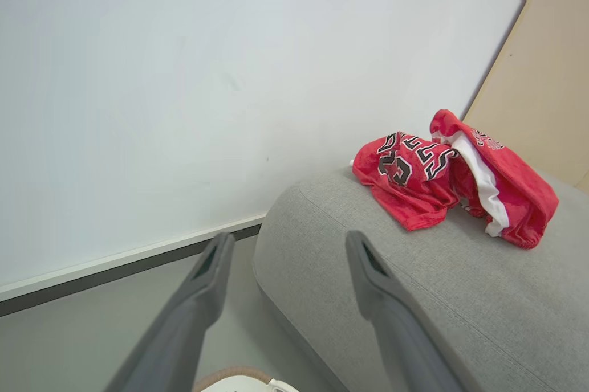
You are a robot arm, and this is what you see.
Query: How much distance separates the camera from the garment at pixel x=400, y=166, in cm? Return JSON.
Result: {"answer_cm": 44.3}
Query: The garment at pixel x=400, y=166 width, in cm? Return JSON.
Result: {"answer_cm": 16.8}
